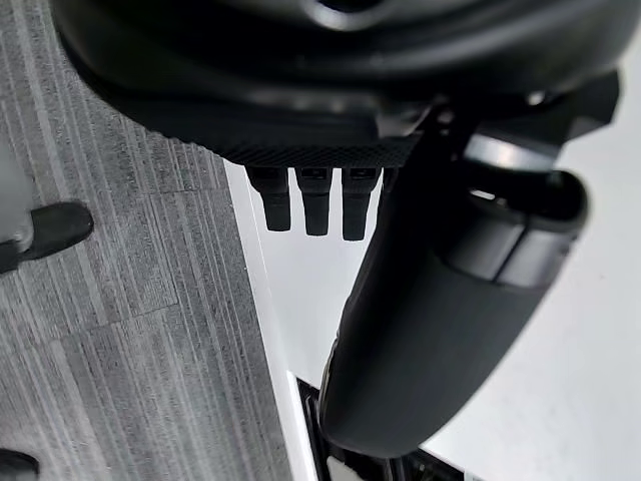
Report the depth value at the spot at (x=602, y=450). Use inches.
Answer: about 8.9 in
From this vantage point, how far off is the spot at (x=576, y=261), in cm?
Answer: about 21.0 cm
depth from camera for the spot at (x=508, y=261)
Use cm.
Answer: about 4.2 cm
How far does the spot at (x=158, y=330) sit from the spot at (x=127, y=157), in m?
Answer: about 0.321 m
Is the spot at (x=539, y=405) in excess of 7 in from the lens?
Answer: yes
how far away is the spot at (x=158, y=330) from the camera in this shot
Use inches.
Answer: about 22.5 in
